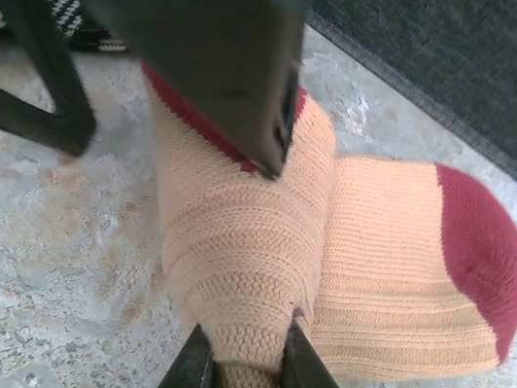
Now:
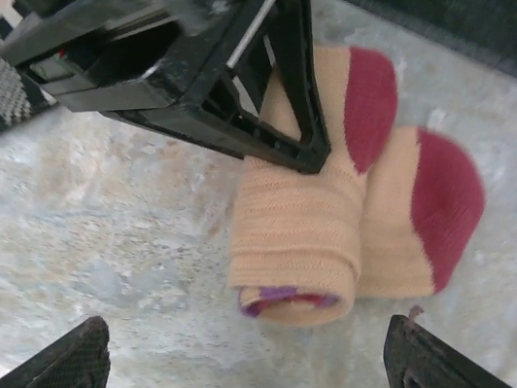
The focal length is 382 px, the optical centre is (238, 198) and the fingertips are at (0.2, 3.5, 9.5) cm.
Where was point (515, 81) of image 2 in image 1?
[465, 143]
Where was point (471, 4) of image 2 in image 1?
[441, 54]
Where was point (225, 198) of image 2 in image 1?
[151, 259]
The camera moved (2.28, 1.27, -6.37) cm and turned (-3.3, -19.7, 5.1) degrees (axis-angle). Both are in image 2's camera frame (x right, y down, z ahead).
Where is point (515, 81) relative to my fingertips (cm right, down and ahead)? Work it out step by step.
In image 1: (465, 143)
Lens distortion: small
Corrected for the turn = (465, 143) rotated by (3.3, 19.7, -5.1) degrees = (695, 62)
Shift in x = 695 − 515 = 180 px
Pixels from centre = 695 − 238 = 457 px
Depth = (focal length × move right − pixels from centre × move ahead) ÷ shift = (382 × 2.28 − 457 × (-6.37)) ÷ 180 = (870.96 − (-2911.09)) ÷ 180 = 3782.05 ÷ 180 = 21.0 cm
Right of the camera ≈ 15.5 cm
Down from the camera ≈ -6.6 cm
Offset = (right, down, depth) − fingertips = (15.5, -6.6, 21.0) − (0.2, 3.5, 9.5) = (15.3, -10.1, 11.5) cm
Between the fingers? no
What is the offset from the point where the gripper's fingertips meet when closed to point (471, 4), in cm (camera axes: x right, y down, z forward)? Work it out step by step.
In image 1: (441, 54)
Lens distortion: small
Corrected for the turn = (441, 54) rotated by (3.3, 19.7, -5.1) degrees = (646, -52)
Shift in x = 646 − 471 = 175 px
Pixels from centre = 646 − 238 = 408 px
Depth = (focal length × move right − pixels from centre × move ahead) ÷ shift = (382 × 2.28 − 408 × (-6.37)) ÷ 175 = (870.96 − (-2598.96)) ÷ 175 = 3469.92 ÷ 175 = 19.8 cm
Right of the camera ≈ 12.3 cm
Down from the camera ≈ -10.2 cm
Offset = (right, down, depth) − fingertips = (12.3, -10.2, 19.8) − (0.2, 3.5, 9.5) = (12.1, -13.7, 10.3) cm
Between the fingers? no
